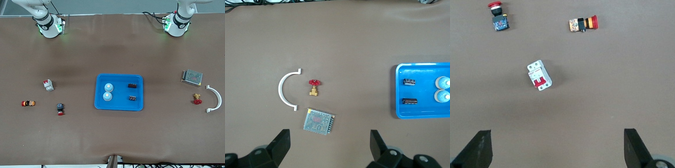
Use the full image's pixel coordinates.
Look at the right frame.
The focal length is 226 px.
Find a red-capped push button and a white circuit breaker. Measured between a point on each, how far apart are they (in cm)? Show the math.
Red-capped push button: pixel (499, 16), depth ≈ 61.9 cm
White circuit breaker: pixel (539, 76), depth ≈ 59.2 cm
Offset in the image plane ≈ 19.8 cm
Depth offset = 61.9 − 59.2 = 2.7 cm
Distance = √(offset in the image plane² + depth offset²) = √(19.8² + 2.7²) = 20.0 cm
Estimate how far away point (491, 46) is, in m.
0.655
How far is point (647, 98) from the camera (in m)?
0.655
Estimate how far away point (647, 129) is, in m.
0.661
